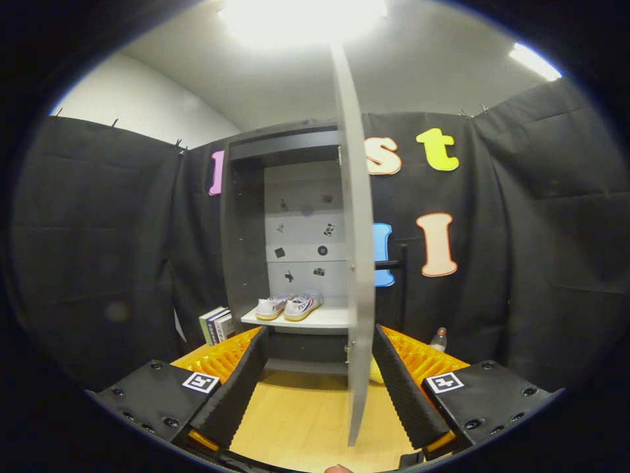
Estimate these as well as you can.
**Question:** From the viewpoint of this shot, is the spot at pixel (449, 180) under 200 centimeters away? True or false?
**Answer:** true

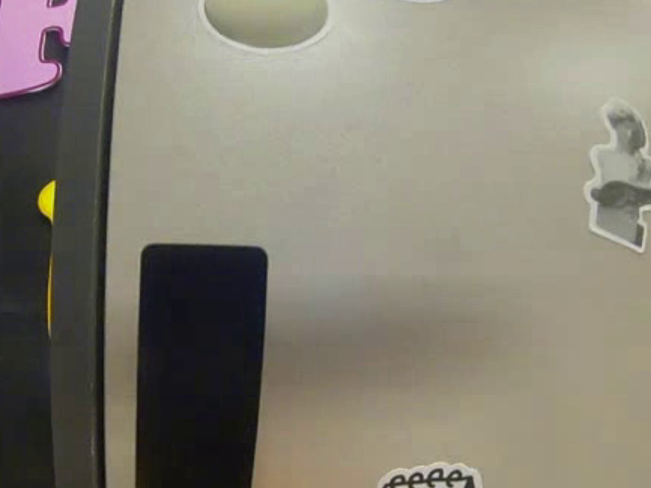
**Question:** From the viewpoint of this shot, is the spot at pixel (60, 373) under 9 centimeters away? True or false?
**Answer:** false

